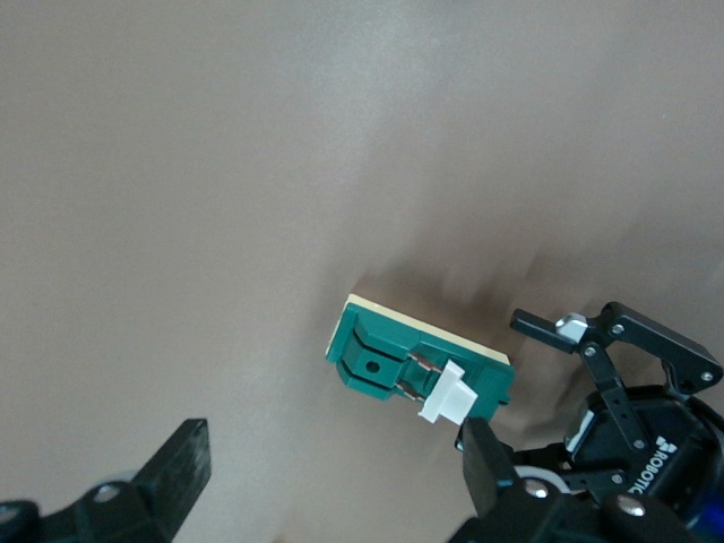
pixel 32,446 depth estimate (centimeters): 37.3
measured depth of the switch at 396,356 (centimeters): 26.4
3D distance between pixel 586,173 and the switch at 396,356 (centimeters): 16.1
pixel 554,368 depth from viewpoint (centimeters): 30.4
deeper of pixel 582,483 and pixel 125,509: pixel 582,483
